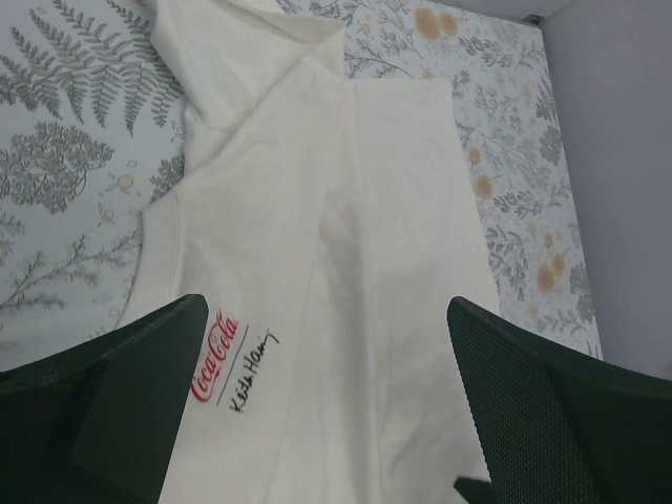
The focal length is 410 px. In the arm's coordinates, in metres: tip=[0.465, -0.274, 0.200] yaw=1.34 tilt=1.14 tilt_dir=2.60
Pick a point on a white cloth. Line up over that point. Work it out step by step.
White cloth: pixel (320, 221)
Where the gripper would land: (187, 315)
Error right in the picture ~ 0.110 m
Error up in the picture ~ 0.086 m
Picture right, in the arm's axes = (cos(yaw), sin(yaw)) = (cos(1.34), sin(1.34)) = (0.229, 0.973)
Picture up, in the arm's axes = (-sin(yaw), cos(yaw)) = (-0.973, 0.229)
Move = error right * picture right + error up * picture up = 0.110 * (0.229, 0.973) + 0.086 * (-0.973, 0.229) = (-0.058, 0.127) m
New position = tip + move = (0.465, -0.274) + (-0.058, 0.127) = (0.407, -0.147) m
Distance to move = sqrt((-0.058)**2 + 0.127**2) = 0.140 m
Lined up already (within 0.02 m)? 0.140 >= 0.02, so no
